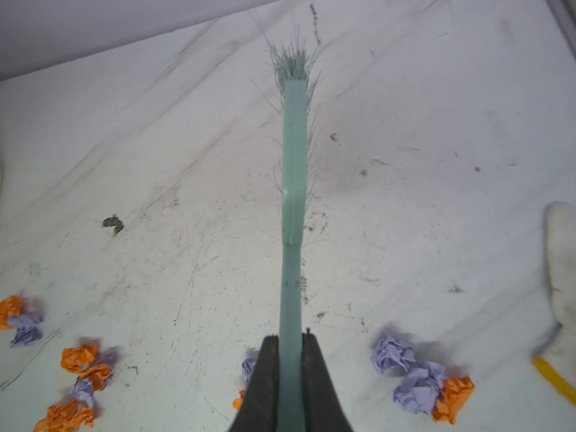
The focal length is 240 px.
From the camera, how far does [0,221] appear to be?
1.136ft

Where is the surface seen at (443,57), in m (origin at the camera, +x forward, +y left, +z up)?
(0.295, -0.193, 0.184)

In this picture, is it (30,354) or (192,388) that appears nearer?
(192,388)

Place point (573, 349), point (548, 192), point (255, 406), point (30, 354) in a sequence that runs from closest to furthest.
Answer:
point (255, 406) → point (573, 349) → point (548, 192) → point (30, 354)

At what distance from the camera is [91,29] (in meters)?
0.37

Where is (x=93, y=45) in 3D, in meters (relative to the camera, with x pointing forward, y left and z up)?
(0.392, 0.322, 0.264)

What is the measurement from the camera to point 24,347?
29.1 centimetres

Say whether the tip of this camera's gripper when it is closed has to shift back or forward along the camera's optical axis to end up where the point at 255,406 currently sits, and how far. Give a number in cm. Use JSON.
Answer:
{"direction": "back", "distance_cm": 3.2}

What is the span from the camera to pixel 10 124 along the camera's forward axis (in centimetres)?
38.1

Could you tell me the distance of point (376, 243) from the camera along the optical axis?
10.43 inches

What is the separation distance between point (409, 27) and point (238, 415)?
40.9 cm

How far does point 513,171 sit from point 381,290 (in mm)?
185

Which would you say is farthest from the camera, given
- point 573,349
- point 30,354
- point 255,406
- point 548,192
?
point 30,354

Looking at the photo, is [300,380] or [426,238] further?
[426,238]

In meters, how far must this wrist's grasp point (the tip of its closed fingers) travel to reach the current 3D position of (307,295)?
0.17

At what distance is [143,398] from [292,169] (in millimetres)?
313

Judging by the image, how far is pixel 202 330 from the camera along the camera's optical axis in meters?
0.28

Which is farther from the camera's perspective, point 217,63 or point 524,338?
point 217,63

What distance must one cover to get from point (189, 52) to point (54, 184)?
264mm

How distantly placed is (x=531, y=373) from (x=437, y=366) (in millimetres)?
88

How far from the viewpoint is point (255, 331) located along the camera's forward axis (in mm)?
266

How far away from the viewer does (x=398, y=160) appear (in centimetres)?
27.9

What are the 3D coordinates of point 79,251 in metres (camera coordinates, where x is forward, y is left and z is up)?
(0.318, 0.273, -0.043)

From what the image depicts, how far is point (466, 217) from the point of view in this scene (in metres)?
0.26

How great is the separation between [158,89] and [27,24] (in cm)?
22.4

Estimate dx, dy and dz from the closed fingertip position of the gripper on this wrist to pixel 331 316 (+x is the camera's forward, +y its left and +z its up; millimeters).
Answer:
(162, -47, -50)

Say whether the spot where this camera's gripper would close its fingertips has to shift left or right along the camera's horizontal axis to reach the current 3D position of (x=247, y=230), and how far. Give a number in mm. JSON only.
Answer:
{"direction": "left", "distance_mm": 47}
